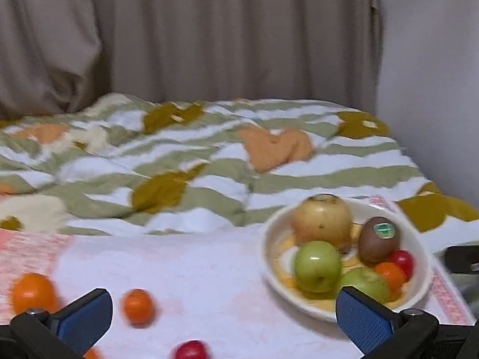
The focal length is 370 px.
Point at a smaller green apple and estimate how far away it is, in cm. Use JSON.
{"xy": [317, 260], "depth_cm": 35.6}
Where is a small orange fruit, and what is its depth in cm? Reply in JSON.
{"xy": [137, 301], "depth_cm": 35.2}
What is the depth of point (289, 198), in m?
0.865
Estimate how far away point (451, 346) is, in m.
0.085
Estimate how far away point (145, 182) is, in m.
0.896
